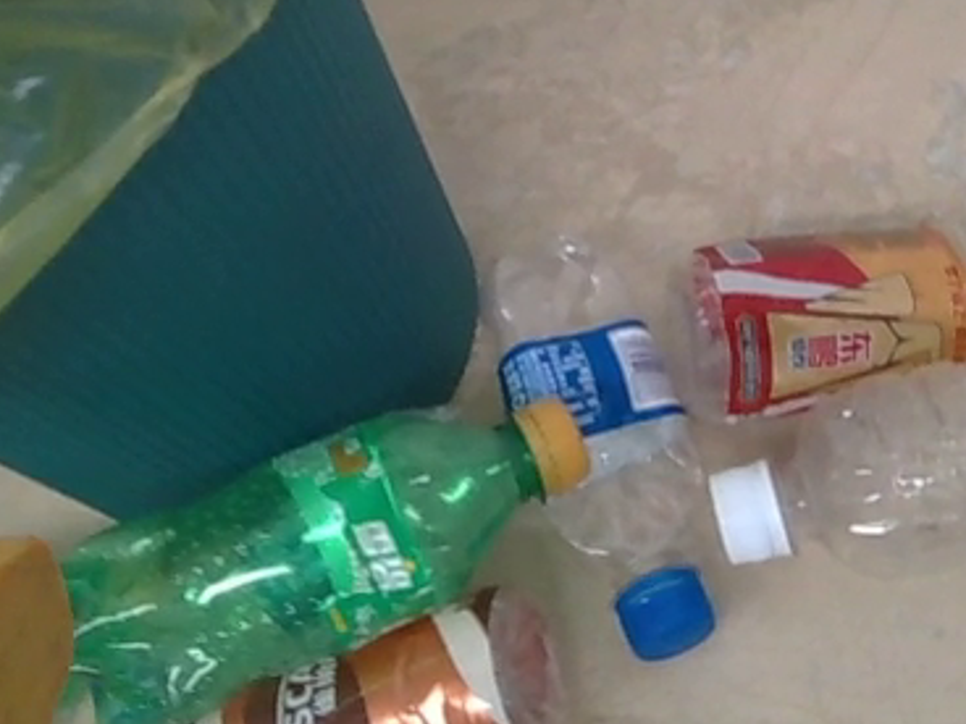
The arm must reach the bottle at <358, 533>, starting from the blue cap at <668, 617>; which direction across the image is that, left or right?
Answer:
left
To tow the blue cap at <668, 617> over to the bottle at <358, 533>, which way should the robot drag it, right or left?
Answer:
left
